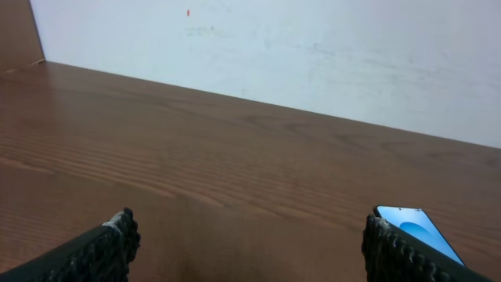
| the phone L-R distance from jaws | 21.3 centimeters right |
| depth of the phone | 34.0 centimeters |
